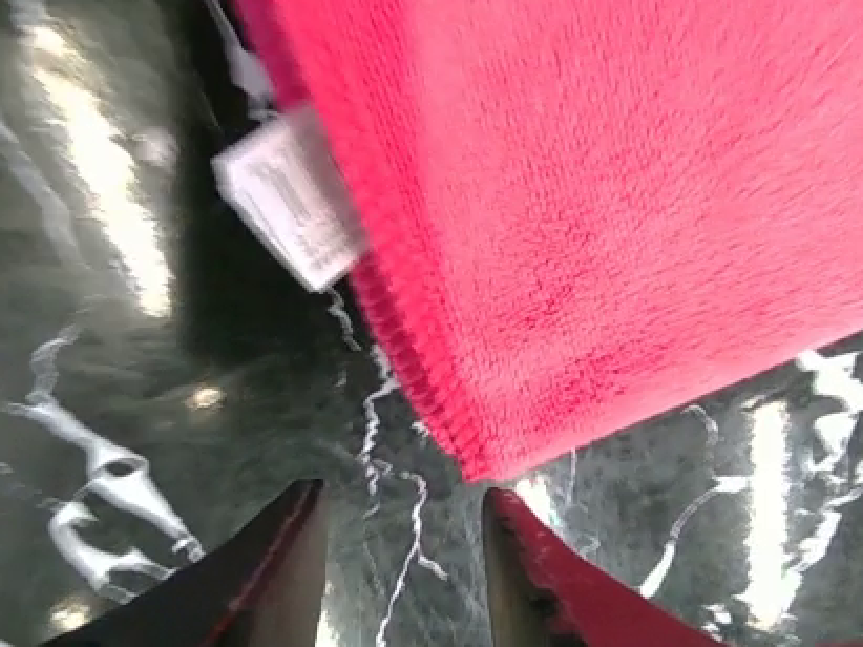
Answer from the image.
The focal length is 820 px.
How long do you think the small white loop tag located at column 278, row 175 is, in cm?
2.6 centimetres
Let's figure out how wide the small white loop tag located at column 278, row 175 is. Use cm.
1.6 centimetres
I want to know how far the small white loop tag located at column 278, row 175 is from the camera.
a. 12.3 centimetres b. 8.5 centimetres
a
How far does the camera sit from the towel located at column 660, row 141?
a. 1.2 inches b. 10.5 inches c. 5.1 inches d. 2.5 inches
c
